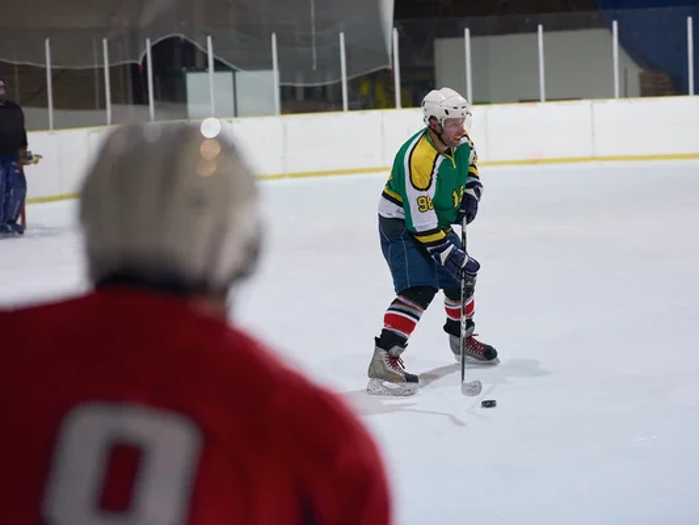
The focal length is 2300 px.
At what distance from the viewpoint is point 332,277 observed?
12.4 metres

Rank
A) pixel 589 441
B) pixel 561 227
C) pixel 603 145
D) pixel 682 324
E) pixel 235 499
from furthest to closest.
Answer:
pixel 603 145, pixel 561 227, pixel 682 324, pixel 589 441, pixel 235 499

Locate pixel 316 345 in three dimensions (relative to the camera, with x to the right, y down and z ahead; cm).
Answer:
(-13, 33, 915)

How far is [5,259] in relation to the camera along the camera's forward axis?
1465cm

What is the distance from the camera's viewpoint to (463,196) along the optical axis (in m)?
7.93

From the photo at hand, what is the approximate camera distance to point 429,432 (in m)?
6.81

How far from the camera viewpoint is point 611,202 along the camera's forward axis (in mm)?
18126

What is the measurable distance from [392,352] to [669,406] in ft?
3.36

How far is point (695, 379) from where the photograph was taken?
25.2 feet

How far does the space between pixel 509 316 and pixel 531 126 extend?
49.2ft

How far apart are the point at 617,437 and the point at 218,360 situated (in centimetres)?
504

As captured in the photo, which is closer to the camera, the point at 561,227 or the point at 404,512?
the point at 404,512

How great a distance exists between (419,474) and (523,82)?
778 inches

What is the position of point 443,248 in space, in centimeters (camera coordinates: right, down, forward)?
(30, -4, 739)

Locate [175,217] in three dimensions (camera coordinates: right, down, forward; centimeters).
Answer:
(-12, -3, 164)

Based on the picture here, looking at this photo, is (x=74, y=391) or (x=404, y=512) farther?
(x=404, y=512)

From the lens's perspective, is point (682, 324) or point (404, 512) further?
point (682, 324)

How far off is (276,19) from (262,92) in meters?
1.30

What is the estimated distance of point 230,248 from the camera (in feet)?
5.58

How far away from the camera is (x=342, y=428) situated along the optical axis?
1.60 m

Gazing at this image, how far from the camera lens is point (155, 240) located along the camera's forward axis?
1.64 meters

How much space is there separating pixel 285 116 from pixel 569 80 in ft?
10.7

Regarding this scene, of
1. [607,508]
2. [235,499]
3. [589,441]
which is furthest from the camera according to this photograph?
[589,441]
